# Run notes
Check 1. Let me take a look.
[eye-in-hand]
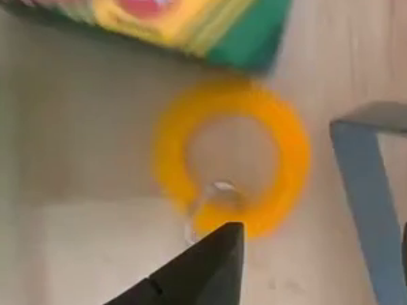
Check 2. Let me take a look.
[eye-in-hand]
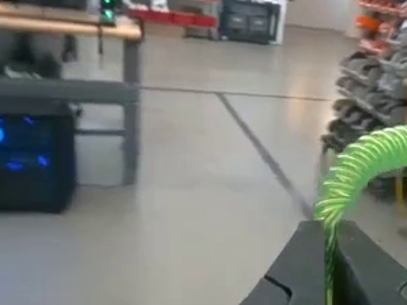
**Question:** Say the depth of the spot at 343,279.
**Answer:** 8.1 cm

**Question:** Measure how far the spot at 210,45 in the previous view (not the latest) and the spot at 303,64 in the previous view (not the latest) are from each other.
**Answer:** 4.3 cm

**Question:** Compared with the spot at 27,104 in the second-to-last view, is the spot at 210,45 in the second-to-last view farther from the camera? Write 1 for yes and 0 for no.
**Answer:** 0

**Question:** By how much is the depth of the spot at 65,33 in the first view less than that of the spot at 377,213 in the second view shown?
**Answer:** 224.9 cm

